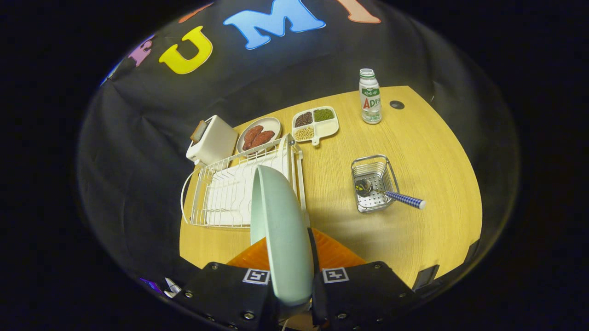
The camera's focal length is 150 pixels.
- Depth estimate for the plate @ (280,230), please. Use millimetres. Answer in a sentence.
- The camera is 84 mm from the plate @ (280,230).
- What distance is point (289,98) from the camera at? Use millimetres. Answer in a sentence.
- The depth is 653 mm.
- What depth does the camera see point (287,230) at? Use millimetres. Tell me briefly.
- Maybe 86 mm.
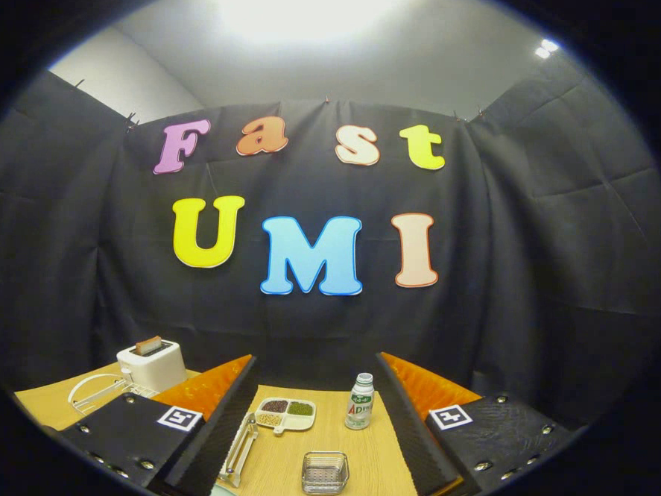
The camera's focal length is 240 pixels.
- Depth estimate for point (268,411), please. Use millimetres. Answer in a sentence.
- The camera is 490 mm from point (268,411).
- What distance is the white toaster @ (150,365) from the camera at? Use millimetres. Answer in a sentence.
- The depth is 431 mm.
- What depth does the camera see point (238,132) at? Use millimetres. Tell me briefly.
- Maybe 892 mm.
